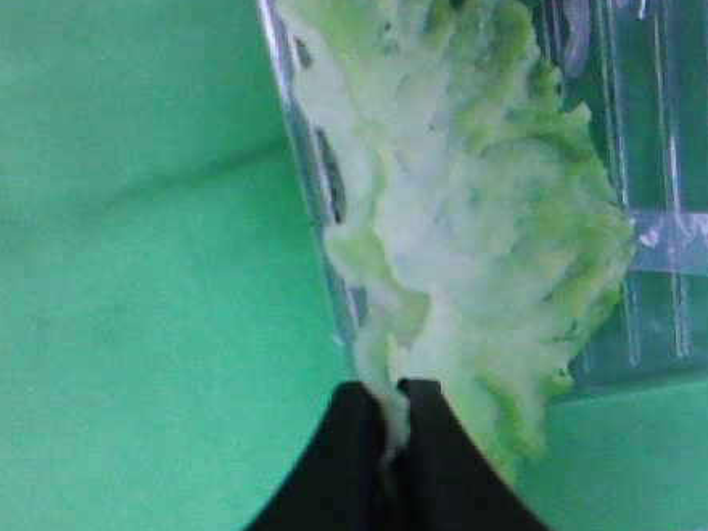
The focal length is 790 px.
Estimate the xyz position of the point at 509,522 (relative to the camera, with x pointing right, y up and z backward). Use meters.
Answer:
(0.016, -0.026, -0.080)

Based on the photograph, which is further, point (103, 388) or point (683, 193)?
point (103, 388)

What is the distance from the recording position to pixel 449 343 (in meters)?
0.17

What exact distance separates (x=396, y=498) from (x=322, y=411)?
0.322 ft

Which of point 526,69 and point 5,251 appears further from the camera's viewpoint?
point 5,251

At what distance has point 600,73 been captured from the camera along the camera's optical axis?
16.5cm

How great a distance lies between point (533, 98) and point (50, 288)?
0.392 feet

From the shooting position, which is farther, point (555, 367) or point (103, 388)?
point (103, 388)

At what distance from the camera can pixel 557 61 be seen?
164 millimetres

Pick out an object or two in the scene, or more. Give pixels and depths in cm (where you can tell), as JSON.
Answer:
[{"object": "clear tray", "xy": [707, 121]}, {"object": "lettuce leaf", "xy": [465, 201], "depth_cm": 16.5}]

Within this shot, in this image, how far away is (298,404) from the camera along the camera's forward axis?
202mm

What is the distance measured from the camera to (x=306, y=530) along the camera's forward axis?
3.13 inches

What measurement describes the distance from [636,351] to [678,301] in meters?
0.02

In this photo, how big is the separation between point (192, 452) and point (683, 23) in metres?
0.15

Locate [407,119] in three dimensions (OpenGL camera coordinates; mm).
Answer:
(11, 29, -159)

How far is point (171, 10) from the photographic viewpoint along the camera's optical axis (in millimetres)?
165

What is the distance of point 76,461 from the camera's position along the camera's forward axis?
0.21 meters

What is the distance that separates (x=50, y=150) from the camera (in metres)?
0.18
